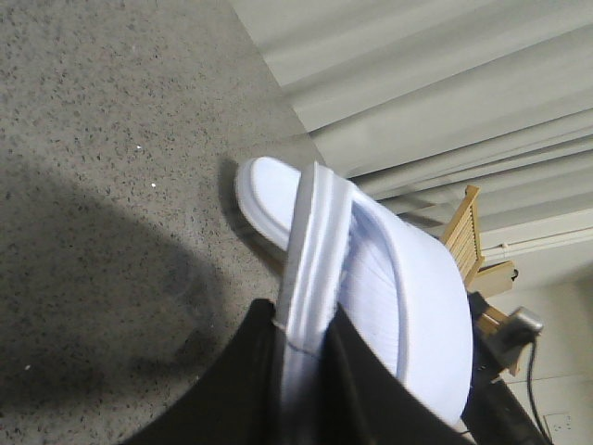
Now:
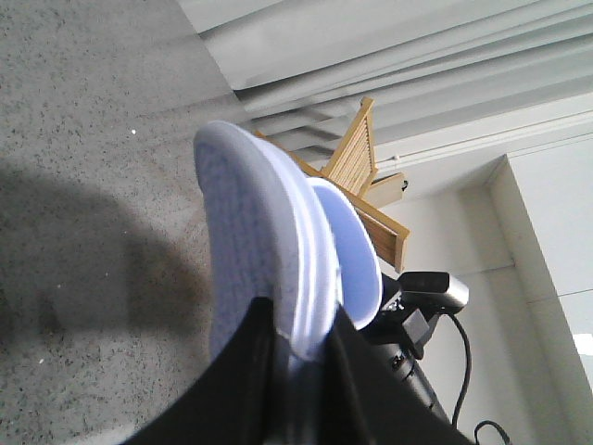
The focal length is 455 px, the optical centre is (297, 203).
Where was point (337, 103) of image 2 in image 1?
[439, 191]
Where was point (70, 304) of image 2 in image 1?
hidden
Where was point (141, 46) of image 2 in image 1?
[266, 150]
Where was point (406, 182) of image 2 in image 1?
[516, 271]
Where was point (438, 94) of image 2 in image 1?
[548, 181]
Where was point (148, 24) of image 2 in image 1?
[271, 130]
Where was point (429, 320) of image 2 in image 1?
moved
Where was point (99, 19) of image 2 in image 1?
[237, 132]
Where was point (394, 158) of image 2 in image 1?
[502, 245]
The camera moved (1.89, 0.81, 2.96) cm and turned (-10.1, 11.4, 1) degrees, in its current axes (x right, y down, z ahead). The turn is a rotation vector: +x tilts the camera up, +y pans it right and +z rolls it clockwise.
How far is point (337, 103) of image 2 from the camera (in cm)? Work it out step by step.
In image 1: (439, 191)
Lens distortion: small
With the camera's turn undone = (439, 191) rotated by (10.1, -11.4, -1) degrees = (345, 110)
Parallax in x = 345 - 337 = 8 px, too small to triangulate
Depth ~ 109.7 cm
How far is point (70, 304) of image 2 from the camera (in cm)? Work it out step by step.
In image 1: hidden, so can't triangulate
Depth ~ 29.8 cm
